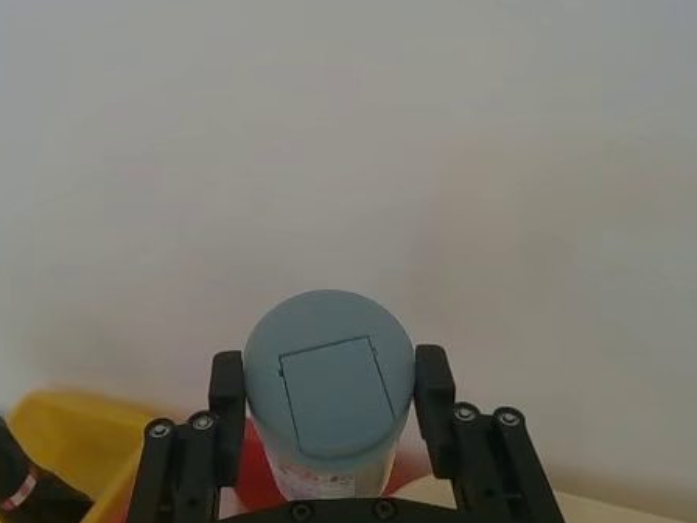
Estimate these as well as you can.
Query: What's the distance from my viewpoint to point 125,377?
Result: ~49.8 centimetres
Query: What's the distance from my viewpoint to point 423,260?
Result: ~30.2 centimetres
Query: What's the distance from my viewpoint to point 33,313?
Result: ~49.4 centimetres
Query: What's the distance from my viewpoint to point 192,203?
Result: ~33.8 centimetres
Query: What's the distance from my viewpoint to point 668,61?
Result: ~21.1 centimetres
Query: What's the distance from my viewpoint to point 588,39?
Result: ~21.5 centimetres
